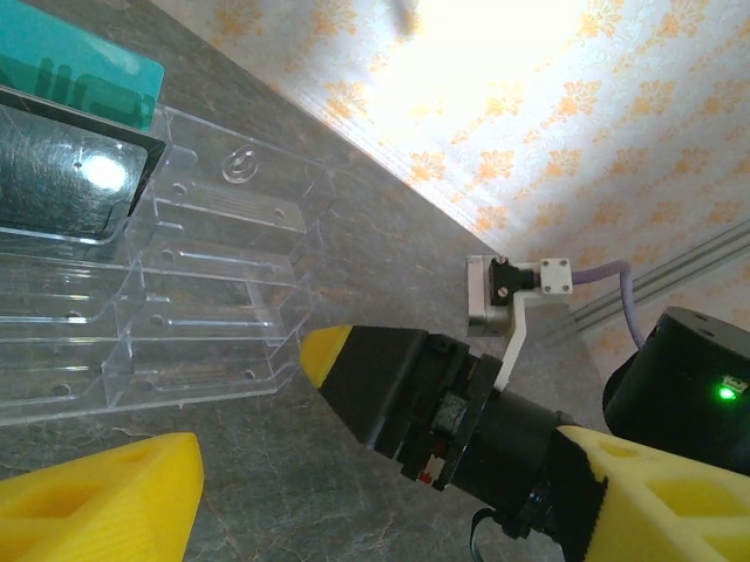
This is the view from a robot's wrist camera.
Prompt: Robot self-check: advance 30 centimetres in gripper direction; still short of the teal card? Yes or no?
Response: No.

Prompt: For the teal card, what's the left/right correction for the gripper?
Response: Left by 11.0 centimetres.

Prompt: Vertically, in the gripper's view, how far is the teal card from the jaws' center line?
Response: Up by 6.9 centimetres.

